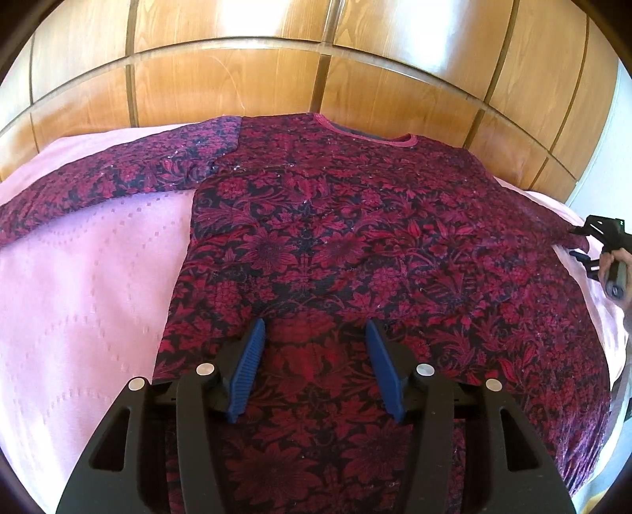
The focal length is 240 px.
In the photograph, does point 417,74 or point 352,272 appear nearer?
point 352,272

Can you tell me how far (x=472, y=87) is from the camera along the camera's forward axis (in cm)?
33.8

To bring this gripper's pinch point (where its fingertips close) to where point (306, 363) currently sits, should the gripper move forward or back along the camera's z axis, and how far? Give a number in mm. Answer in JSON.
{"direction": "back", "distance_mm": 27}

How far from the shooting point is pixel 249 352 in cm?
8.9

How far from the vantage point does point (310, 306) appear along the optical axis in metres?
0.125

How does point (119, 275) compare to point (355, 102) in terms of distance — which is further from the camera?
point (355, 102)

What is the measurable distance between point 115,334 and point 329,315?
0.396 ft

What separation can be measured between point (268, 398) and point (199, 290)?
0.067 meters

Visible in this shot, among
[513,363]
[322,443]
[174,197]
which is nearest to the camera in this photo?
[322,443]

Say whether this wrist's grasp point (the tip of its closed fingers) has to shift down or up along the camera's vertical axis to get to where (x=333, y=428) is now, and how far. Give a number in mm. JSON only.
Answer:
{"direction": "down", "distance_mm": 33}

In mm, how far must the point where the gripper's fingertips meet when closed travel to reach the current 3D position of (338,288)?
24

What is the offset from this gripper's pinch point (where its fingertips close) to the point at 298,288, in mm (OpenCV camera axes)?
(-9, -20, 0)

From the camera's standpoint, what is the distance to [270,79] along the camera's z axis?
351 millimetres

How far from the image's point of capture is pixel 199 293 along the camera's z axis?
0.120 metres

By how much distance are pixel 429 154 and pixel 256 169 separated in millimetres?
240

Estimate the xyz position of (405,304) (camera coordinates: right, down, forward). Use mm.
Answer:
(52, 24, 132)

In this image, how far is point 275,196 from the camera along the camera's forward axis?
16.5 cm

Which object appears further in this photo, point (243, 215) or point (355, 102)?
point (355, 102)

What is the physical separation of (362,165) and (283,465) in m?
0.233

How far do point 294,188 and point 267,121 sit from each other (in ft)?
0.535

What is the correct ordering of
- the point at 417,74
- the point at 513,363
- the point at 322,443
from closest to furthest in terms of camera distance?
1. the point at 322,443
2. the point at 513,363
3. the point at 417,74

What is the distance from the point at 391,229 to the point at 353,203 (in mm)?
34

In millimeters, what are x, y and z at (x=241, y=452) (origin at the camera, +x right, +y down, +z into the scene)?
(-28, 74, 71)

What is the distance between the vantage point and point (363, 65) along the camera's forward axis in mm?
335

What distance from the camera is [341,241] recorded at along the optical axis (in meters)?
0.155

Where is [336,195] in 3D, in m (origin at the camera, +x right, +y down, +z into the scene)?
(0.016, -0.050, 0.179)

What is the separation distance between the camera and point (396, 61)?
12.67 inches
